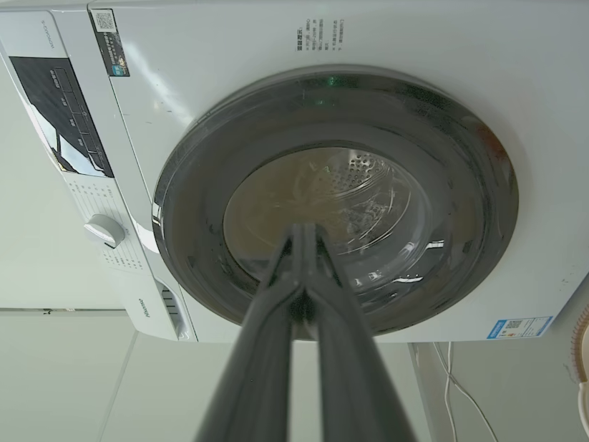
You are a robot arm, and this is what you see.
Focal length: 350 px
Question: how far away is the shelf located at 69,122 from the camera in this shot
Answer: No shelf visible.

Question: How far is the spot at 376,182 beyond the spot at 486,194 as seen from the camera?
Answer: 93 mm.

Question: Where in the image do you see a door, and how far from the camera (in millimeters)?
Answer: 188,196, 431 mm

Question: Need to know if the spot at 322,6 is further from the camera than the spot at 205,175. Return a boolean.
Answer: False

